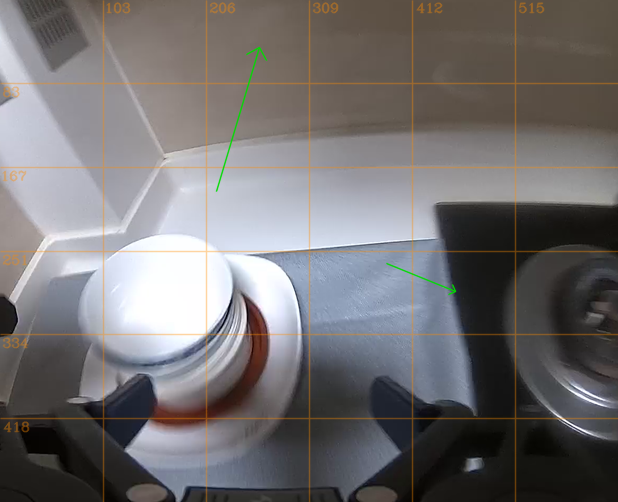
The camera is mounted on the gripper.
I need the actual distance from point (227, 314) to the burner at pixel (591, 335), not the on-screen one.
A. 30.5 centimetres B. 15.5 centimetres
A
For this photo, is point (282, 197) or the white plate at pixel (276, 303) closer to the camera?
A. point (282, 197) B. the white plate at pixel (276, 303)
B
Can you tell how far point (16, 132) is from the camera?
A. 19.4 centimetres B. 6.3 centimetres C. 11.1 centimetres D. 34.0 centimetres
D
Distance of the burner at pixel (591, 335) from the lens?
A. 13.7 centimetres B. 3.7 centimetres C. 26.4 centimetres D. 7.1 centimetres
C
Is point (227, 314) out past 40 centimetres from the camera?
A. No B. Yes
A
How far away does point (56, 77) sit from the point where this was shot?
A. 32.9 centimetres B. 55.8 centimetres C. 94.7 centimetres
A
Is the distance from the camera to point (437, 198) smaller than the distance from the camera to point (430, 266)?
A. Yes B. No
B
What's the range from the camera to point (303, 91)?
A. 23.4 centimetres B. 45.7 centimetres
B
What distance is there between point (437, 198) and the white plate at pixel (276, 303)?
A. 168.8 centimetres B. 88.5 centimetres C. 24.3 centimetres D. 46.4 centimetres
C
